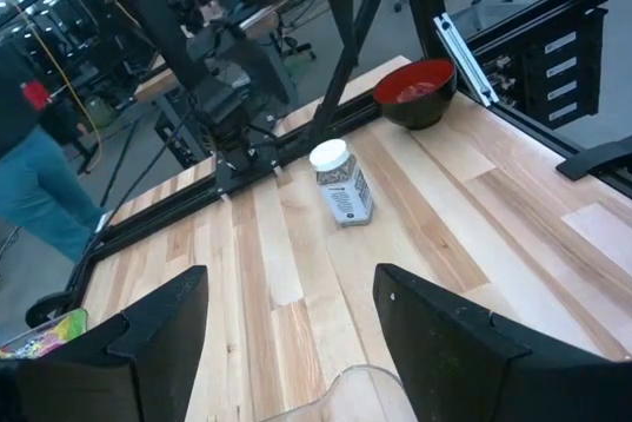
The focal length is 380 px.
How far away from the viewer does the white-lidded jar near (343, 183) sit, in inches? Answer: 17.6 inches
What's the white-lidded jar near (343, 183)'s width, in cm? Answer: 5.3 centimeters
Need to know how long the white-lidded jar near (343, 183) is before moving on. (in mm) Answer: 115 millimeters
